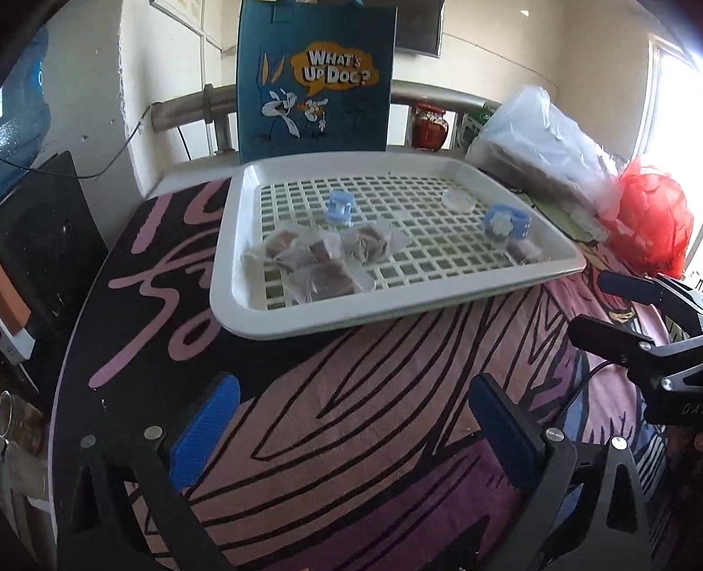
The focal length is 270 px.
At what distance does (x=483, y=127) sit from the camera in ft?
1.473

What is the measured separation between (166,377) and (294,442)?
87mm

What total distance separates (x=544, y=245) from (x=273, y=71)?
0.444m

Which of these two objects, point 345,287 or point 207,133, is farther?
point 207,133

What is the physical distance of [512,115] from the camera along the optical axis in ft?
1.203

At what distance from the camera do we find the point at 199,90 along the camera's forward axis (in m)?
0.634

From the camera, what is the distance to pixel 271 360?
0.485 ft

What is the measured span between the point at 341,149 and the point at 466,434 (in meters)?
0.451

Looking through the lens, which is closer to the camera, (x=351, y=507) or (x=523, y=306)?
(x=351, y=507)

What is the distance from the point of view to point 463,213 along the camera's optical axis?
27.5 cm

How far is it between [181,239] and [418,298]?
22.6 cm

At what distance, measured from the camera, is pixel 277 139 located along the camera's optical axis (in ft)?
1.290

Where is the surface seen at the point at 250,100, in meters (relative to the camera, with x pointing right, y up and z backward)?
(-0.157, 0.289, -0.334)

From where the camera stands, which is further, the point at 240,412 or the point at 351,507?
the point at 240,412

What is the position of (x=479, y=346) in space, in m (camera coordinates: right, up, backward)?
(0.084, -0.039, -0.164)

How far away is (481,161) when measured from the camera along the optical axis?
428 mm

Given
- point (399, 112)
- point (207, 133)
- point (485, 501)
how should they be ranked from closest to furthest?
point (485, 501) < point (399, 112) < point (207, 133)

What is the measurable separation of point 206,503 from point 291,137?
1.541 feet

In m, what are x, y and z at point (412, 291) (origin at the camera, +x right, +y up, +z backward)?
(0.032, -0.003, -0.141)

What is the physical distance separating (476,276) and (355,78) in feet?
1.322

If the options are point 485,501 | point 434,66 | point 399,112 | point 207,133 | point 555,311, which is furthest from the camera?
point 434,66

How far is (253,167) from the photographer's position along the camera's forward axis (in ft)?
0.935

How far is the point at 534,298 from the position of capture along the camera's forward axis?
200 mm
